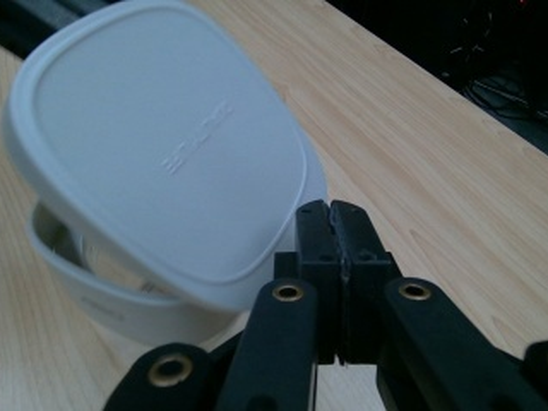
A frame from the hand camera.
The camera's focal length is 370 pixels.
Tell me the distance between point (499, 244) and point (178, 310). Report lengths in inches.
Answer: About 10.0 in apart.
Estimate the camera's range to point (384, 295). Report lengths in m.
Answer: 0.068 m, roughly.
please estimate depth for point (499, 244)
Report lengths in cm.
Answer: Close to 26.3 cm.
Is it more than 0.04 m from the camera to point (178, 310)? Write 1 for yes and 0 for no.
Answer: 1
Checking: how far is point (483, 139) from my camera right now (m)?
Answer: That's 0.344 m.
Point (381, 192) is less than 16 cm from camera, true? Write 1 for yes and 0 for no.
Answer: 0
